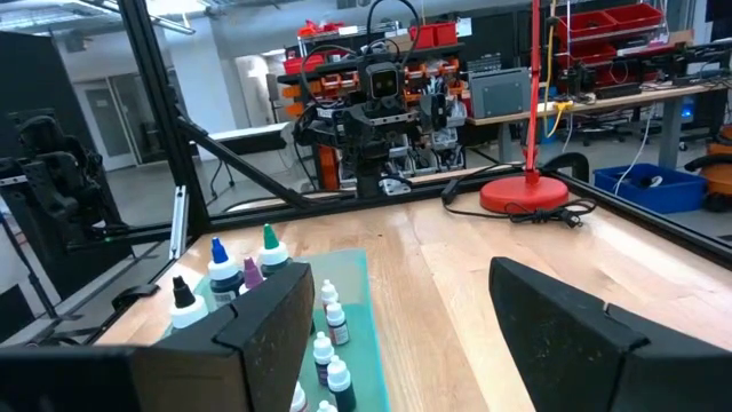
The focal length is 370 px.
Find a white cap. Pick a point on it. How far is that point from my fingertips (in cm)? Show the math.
Where the fingertips would meet: at (403, 270), depth ~ 10.9 cm
White cap: at (339, 375), depth ~ 28.2 cm
Forward = object depth - fingertip depth = 28.2 - 10.9 = 17.3 cm
Right of the fingertips ~ -3.3 cm
Down from the fingertips ~ 11.1 cm
Total distance = sqrt(forward**2 + right**2 + down**2) = sqrt(17.3**2 + (-3.3)**2 + 11.1**2) = 20.8 cm
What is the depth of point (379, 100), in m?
0.594
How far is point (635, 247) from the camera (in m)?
0.457
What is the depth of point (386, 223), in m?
0.651
